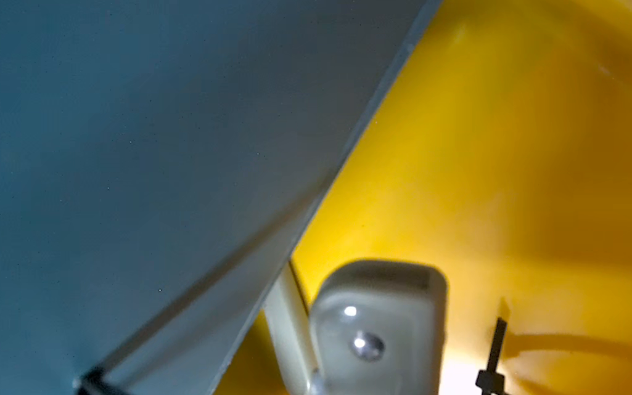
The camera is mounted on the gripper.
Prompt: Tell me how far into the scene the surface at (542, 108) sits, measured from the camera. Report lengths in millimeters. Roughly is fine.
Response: 124

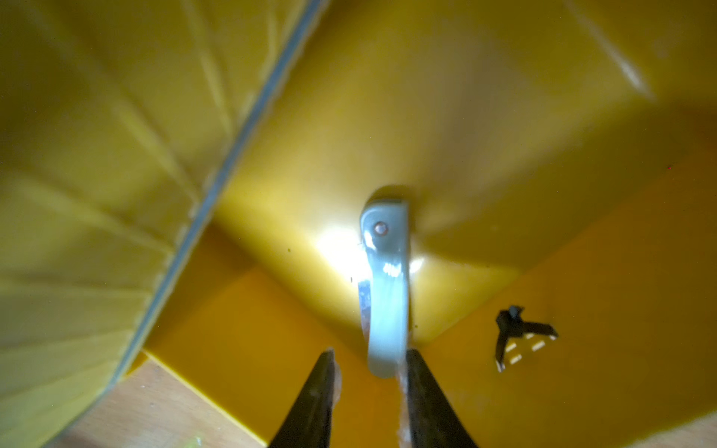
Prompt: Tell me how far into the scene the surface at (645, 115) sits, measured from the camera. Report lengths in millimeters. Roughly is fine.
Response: 92

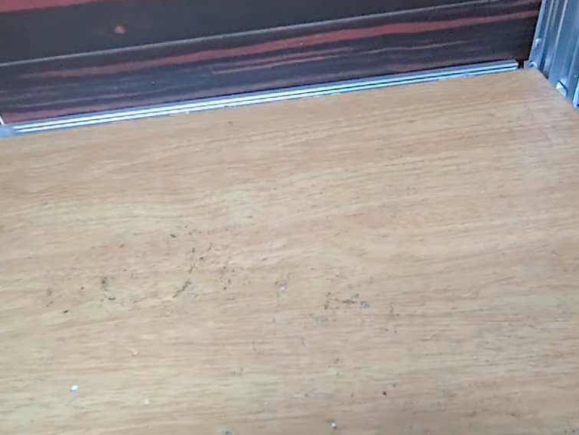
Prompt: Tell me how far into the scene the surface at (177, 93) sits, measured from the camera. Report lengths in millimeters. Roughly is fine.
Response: 477

